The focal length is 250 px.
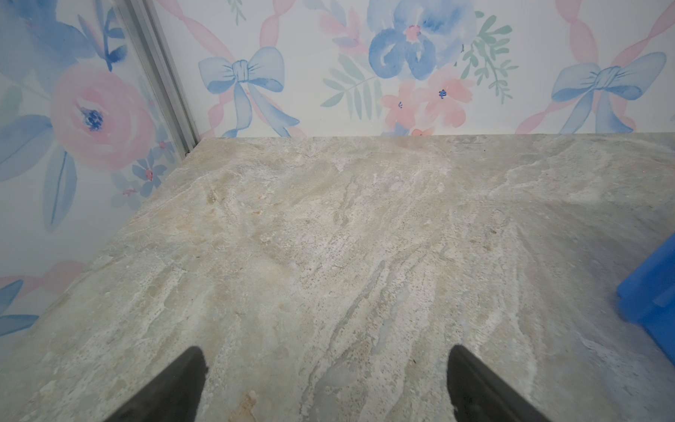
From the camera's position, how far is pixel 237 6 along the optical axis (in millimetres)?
363

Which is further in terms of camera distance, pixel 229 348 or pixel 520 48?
pixel 520 48

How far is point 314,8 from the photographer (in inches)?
14.36

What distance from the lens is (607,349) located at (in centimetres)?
18.5

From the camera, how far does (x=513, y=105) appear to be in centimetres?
43.3

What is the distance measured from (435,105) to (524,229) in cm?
24.6

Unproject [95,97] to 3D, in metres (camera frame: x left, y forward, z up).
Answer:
(0.305, 0.304, 0.134)

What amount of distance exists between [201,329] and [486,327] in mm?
221

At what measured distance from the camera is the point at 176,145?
1.473 ft

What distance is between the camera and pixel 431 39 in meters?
0.383

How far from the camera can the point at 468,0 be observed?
358mm

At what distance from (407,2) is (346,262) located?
0.352m

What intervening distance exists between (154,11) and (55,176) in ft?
0.865

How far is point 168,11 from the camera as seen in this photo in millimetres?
364

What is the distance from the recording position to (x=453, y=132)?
0.459 m

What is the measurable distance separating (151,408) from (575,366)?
243 millimetres

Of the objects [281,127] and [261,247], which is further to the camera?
[281,127]

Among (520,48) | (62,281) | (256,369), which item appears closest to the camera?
(256,369)

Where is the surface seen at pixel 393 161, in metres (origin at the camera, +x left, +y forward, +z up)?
(-0.082, 0.379, 0.069)

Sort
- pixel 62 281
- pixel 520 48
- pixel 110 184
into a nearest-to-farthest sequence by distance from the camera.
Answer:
pixel 62 281, pixel 110 184, pixel 520 48

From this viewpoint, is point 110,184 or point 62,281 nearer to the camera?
point 62,281

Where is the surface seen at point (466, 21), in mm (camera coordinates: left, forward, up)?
(-184, 371, 253)

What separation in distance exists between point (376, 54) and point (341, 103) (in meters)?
0.085
